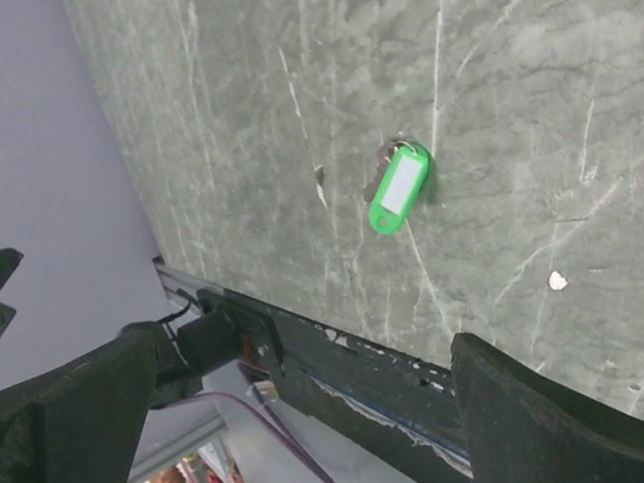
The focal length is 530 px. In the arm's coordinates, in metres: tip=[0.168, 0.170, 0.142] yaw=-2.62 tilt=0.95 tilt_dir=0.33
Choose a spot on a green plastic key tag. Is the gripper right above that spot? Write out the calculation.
Green plastic key tag: pixel (408, 169)
Going straight down, the gripper lands at: (582, 187)
Gap right in the picture: about -0.084 m
Gap up in the picture: about -0.028 m (measured parallel to the ground, though from here the point appears above the landing spot)
Picture right, in the arm's axes = (cos(yaw), sin(yaw)) = (cos(-2.62), sin(-2.62)) = (-0.867, -0.498)
Picture up, in the arm's axes = (-sin(yaw), cos(yaw)) = (0.498, -0.867)
Move = gap right * picture right + gap up * picture up = -0.084 * (-0.867, -0.498) + (-0.028) * (0.498, -0.867) = (0.059, 0.066) m
New position = tip + move = (0.168, 0.170) + (0.059, 0.066) = (0.227, 0.236) m
Distance to move = sqrt(0.059^2 + 0.066^2) = 0.089 m
Lined up (within 0.02 m)? 0.089 >= 0.02, so no
